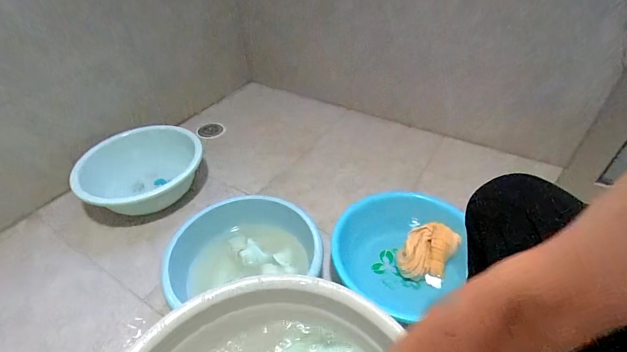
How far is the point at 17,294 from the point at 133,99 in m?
0.678

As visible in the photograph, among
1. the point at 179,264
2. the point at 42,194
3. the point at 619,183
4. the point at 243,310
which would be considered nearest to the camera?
the point at 619,183

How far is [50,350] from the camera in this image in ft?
2.203

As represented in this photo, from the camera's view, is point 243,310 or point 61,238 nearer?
point 243,310

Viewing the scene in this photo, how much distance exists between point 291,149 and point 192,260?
1.781 feet

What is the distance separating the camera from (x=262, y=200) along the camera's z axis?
2.641 ft

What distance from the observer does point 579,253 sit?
0.241 m

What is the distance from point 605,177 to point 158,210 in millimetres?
1173

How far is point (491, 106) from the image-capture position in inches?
42.27

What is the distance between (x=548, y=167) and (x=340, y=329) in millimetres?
965

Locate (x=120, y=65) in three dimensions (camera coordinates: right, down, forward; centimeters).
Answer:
(-62.2, -35.6, 107.9)

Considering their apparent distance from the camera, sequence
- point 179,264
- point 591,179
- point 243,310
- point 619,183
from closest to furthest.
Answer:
point 619,183, point 243,310, point 179,264, point 591,179

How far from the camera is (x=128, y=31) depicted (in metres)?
0.941

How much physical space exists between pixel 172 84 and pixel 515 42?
1.072 metres

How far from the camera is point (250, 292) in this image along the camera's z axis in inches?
15.45

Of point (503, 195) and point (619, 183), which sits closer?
point (619, 183)

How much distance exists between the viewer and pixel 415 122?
1226 millimetres

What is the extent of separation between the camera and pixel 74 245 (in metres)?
0.888

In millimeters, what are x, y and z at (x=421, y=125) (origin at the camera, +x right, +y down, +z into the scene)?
(393, -186, 1220)

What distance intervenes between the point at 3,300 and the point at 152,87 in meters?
0.697

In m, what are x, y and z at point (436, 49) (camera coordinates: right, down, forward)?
(0.399, -0.411, 1.087)

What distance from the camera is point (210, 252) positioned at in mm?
744

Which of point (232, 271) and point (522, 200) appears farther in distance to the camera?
point (232, 271)
